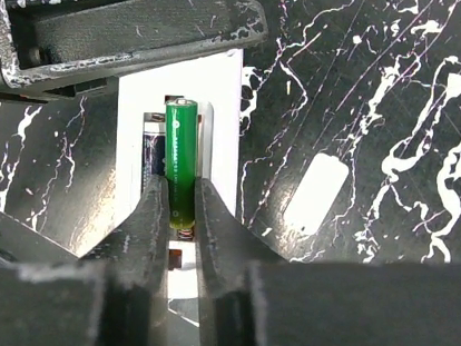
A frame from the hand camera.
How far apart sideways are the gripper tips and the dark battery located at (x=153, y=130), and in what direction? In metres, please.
0.012 to the left
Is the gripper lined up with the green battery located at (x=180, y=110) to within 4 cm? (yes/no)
yes
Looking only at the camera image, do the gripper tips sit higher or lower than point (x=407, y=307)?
higher
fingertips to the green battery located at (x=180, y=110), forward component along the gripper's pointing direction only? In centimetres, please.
1.4
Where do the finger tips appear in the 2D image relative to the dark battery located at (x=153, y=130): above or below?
below
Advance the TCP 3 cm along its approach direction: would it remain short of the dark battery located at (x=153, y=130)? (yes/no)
no
